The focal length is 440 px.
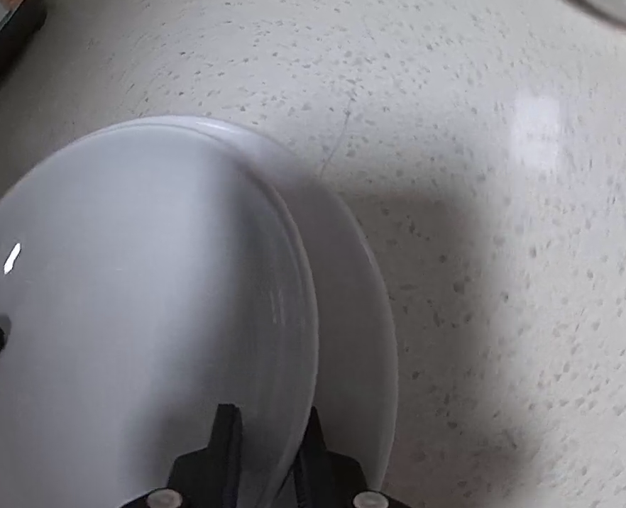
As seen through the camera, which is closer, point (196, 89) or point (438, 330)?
point (438, 330)

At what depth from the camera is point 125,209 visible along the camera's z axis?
15.9 centimetres

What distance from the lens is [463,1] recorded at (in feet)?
0.663

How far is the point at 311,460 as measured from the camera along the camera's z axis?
9.0 centimetres

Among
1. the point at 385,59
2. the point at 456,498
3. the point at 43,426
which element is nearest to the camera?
the point at 456,498

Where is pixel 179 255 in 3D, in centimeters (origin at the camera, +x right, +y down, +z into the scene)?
(-4.9, 0.0, 15.5)

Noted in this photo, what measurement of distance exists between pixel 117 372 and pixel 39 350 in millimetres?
40

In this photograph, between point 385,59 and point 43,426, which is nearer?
point 43,426

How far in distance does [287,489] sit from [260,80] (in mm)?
178

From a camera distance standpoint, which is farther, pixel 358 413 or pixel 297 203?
pixel 297 203

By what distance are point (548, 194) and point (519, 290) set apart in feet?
0.141

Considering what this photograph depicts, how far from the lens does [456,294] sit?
0.144 meters

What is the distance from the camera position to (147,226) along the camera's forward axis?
158mm

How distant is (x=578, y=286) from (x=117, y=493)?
18.9 cm

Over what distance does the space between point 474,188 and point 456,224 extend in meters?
0.018

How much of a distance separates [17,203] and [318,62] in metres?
0.154

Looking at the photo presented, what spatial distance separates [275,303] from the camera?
13.5 cm

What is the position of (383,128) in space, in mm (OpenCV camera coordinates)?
(30, -53, 176)

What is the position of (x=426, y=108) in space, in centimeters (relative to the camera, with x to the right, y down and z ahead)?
(5.0, -6.3, 17.6)

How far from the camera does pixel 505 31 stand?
0.616 ft

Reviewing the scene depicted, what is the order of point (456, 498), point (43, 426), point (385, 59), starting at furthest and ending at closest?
point (385, 59)
point (43, 426)
point (456, 498)

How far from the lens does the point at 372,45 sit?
197 mm

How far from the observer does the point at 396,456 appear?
0.127 m
